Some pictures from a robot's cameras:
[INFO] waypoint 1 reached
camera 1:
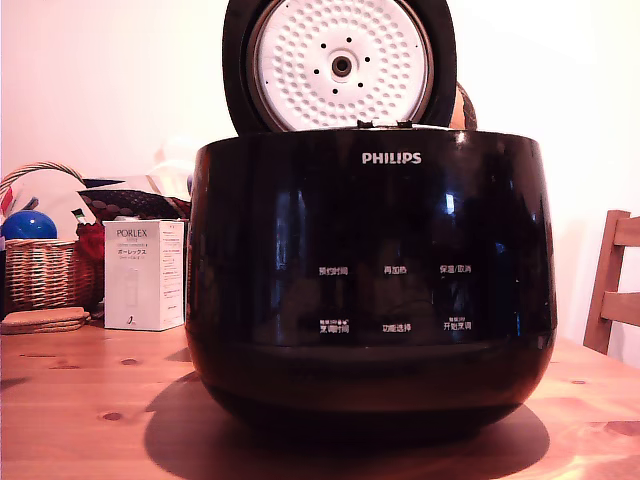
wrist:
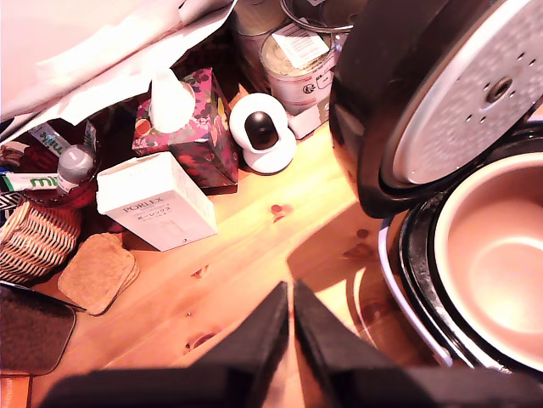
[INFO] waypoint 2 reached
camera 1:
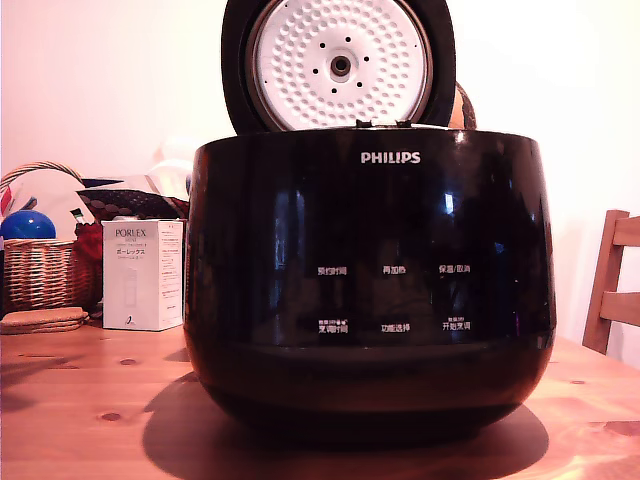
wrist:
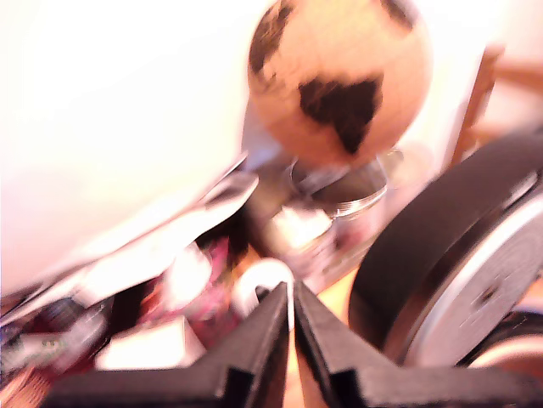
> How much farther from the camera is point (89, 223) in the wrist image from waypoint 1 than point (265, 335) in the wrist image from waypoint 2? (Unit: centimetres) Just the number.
53.0
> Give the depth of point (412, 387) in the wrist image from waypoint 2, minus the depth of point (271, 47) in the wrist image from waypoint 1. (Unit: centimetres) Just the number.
-48.5
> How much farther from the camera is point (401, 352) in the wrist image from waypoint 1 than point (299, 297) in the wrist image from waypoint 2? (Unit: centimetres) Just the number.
33.3
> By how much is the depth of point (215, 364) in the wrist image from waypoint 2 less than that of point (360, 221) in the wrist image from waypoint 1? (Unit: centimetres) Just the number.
45.0
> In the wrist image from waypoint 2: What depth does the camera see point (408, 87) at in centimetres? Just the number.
47.3
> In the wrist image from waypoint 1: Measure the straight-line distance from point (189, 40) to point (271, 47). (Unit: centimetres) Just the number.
13.3
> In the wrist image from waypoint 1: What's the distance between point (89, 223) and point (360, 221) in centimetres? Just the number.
42.7
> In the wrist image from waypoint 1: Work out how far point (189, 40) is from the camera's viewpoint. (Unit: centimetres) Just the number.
45.0
